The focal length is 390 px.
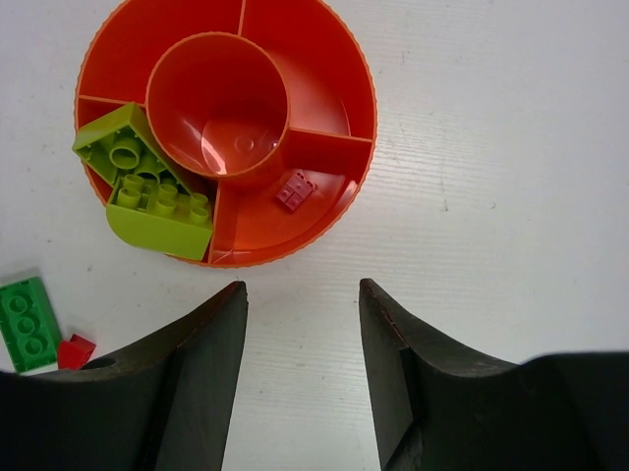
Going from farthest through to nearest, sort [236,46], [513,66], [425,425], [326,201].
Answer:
1. [513,66]
2. [326,201]
3. [236,46]
4. [425,425]

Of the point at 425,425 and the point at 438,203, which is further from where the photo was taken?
the point at 438,203

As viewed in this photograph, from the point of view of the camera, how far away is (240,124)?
26.0 centimetres

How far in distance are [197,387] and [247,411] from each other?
0.761 feet

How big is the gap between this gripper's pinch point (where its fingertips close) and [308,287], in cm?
14.4

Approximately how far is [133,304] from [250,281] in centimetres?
8.8

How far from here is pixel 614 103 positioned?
11.70 inches

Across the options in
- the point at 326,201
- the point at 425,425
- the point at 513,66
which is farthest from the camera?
the point at 513,66

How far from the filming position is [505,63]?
0.29 m

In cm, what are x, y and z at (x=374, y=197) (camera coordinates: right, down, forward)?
(4.4, -3.0, 29.1)

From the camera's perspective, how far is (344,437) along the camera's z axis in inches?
11.84

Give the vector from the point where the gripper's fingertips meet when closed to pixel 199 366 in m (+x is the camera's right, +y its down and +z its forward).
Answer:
(-0.022, 0.010, -0.061)

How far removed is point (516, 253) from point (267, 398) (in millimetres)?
222

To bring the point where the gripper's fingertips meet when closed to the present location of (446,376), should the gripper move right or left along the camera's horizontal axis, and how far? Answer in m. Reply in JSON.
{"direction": "right", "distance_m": 0.024}

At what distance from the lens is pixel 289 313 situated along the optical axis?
292mm

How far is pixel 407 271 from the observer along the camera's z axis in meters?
0.29

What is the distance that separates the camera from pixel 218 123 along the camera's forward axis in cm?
25.7

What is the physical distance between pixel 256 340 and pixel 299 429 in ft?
0.26

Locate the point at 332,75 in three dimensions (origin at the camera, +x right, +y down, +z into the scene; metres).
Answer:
(0.010, -0.101, 0.240)

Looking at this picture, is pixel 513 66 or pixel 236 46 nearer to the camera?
pixel 236 46

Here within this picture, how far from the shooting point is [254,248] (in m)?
0.26

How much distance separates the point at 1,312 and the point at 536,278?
39.5 cm

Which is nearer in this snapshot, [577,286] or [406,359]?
[406,359]

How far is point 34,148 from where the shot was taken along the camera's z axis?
0.901 feet

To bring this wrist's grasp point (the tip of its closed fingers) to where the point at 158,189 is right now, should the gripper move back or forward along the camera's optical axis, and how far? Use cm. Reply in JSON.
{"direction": "forward", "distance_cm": 4.2}

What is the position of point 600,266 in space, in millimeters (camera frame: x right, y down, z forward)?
(225, 22, 304)

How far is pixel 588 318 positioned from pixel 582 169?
0.389ft
